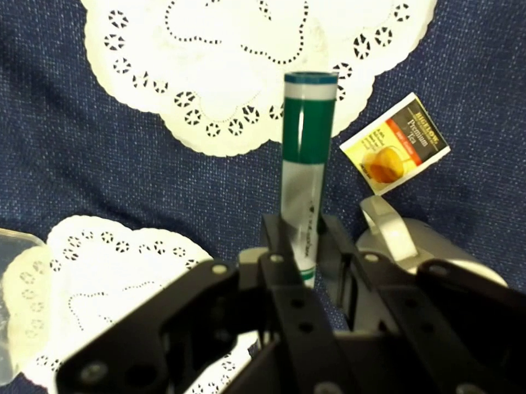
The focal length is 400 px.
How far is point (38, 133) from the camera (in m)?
0.32
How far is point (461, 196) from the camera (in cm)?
32.6
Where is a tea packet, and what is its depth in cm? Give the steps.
Location: (393, 144)
Endpoints: (376, 119), (417, 174)
Span in pixels = √((417 - 376)² + (174 - 119)²) = 69 px
Real span ≈ 5.6 cm
Distance from the camera = focal length · real span / span in pixels = 400 · 5.6 / 69 = 32.5 cm
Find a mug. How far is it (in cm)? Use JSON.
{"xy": [436, 248], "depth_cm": 27.2}
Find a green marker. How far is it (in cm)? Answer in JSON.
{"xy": [304, 175], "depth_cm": 15.3}
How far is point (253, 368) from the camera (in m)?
0.09
